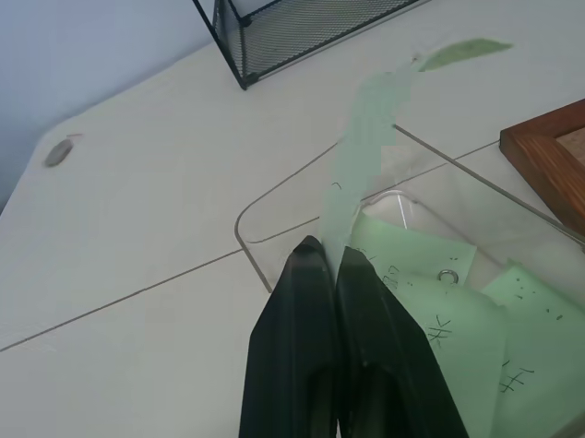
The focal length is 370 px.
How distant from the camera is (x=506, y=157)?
0.690ft

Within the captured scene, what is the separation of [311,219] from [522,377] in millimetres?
143

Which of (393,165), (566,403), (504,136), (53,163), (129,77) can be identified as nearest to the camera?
(566,403)

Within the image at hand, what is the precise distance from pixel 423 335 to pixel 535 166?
16.3 cm

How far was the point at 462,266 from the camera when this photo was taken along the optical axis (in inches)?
6.98

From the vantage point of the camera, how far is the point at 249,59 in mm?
428

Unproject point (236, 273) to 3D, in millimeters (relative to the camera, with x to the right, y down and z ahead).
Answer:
(-37, 36, 238)

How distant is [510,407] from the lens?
0.135m

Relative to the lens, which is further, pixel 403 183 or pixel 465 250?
pixel 403 183

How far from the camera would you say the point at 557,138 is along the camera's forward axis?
7.57 inches

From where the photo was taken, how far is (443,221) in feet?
0.664

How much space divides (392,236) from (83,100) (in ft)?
1.733

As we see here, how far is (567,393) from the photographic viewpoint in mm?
132

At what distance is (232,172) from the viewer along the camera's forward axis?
31.2 centimetres

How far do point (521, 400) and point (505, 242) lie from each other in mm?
75

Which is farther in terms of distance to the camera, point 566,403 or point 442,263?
point 442,263

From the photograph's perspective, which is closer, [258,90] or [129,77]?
[258,90]

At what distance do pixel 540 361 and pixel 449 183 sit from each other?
4.28 inches

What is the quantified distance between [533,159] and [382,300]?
16.7 cm

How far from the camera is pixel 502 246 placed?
0.179 m

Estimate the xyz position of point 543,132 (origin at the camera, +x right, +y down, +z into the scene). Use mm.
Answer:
(137, -47, 196)

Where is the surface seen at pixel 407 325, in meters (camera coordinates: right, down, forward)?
(0.021, 0.020, 0.067)

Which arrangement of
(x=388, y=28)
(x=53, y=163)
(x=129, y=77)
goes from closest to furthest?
(x=388, y=28)
(x=53, y=163)
(x=129, y=77)
